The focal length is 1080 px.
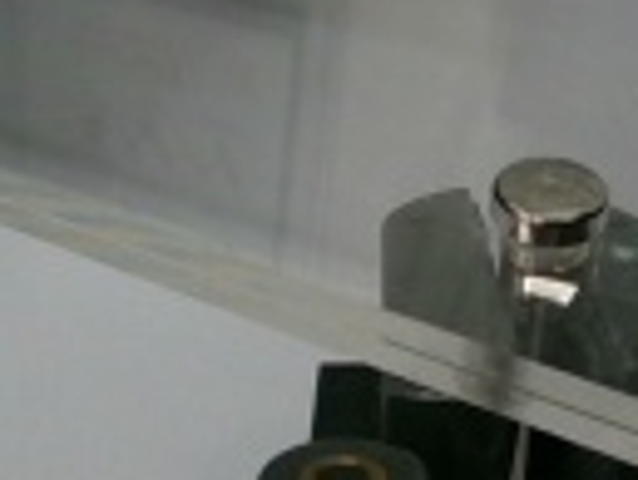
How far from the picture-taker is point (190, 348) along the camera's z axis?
0.491ft

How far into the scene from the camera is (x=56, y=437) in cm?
14.4

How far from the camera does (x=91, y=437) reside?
143 mm

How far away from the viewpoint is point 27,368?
5.96 inches

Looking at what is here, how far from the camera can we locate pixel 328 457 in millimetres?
72

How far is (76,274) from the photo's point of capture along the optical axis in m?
0.161
